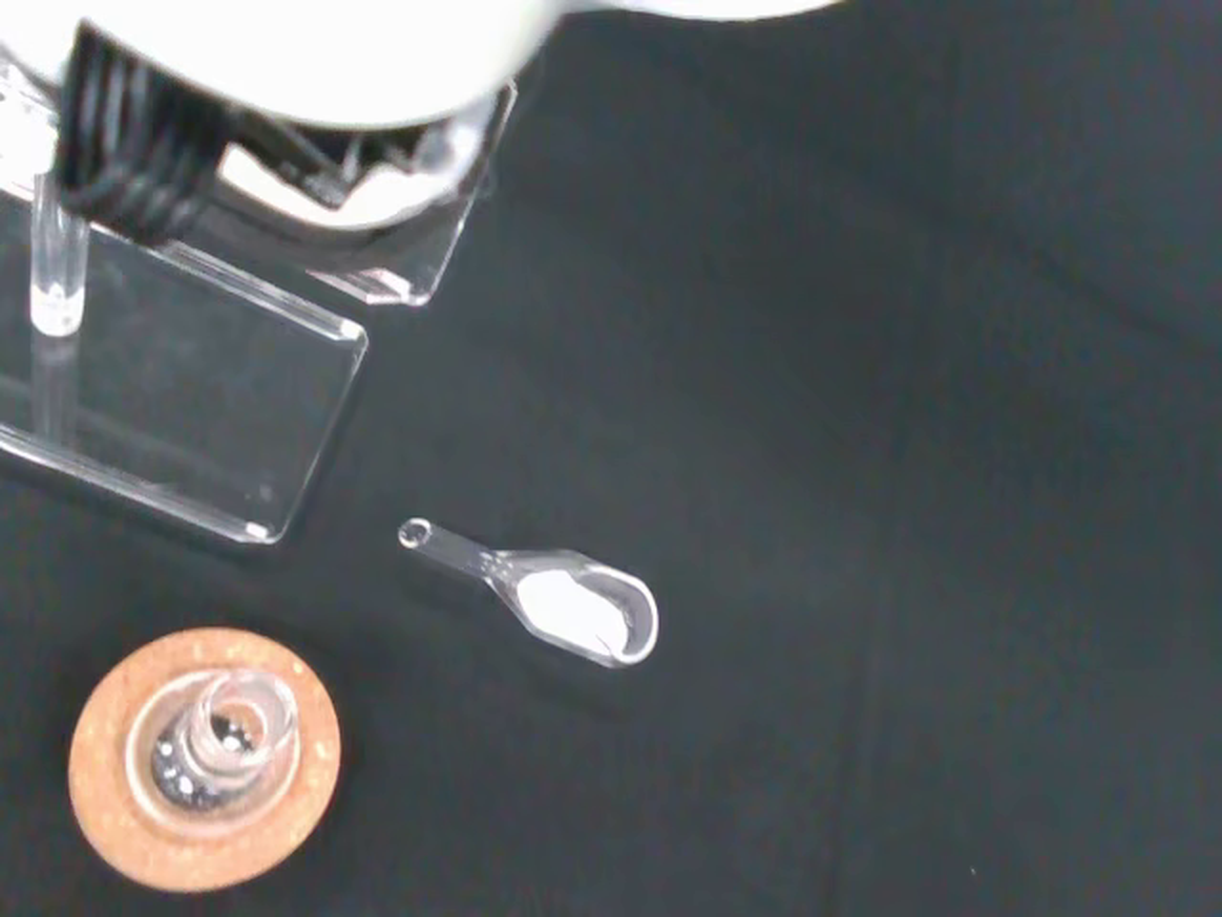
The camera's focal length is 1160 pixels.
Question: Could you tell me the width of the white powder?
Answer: About 2.2 cm across.

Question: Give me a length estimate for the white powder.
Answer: That's around 4.8 cm.

